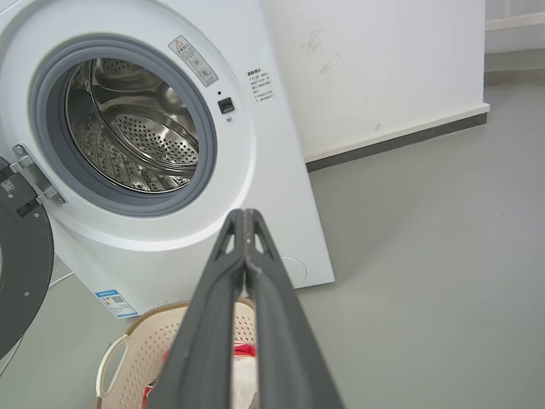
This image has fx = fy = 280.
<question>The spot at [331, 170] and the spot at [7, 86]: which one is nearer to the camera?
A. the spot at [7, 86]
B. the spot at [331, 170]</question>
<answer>A</answer>
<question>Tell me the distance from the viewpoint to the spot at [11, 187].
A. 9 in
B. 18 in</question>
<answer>B</answer>
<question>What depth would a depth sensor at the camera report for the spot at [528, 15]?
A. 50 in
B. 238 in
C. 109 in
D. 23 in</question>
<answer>A</answer>
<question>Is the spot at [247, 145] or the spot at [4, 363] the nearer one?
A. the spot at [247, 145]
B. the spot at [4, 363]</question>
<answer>A</answer>
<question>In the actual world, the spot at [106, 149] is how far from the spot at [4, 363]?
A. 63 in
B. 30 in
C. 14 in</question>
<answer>B</answer>
